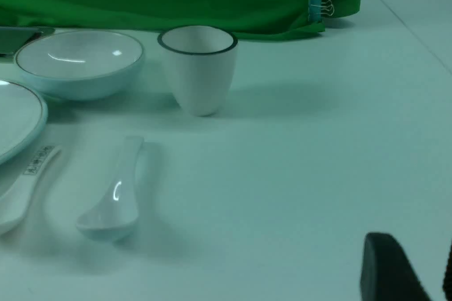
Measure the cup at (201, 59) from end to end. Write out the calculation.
Physical size ≈ 9.4 cm
Opposite edges: (195, 26), (211, 113)
Size in pixels = sqrt((211 - 195)^2 + (113 - 26)^2) = 88 px
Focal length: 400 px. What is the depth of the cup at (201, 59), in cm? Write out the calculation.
Distance from the camera = focal length * physical size / size in pixels = 400 * 9.4 / 88 = 42.7 cm
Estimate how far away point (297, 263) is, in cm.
28.5
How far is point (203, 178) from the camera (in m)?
0.351
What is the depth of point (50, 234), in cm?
28.9
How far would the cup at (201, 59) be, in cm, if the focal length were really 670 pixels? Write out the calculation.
Distance from the camera = focal length * physical size / size in pixels = 670 * 9.4 / 88 = 71.6 cm
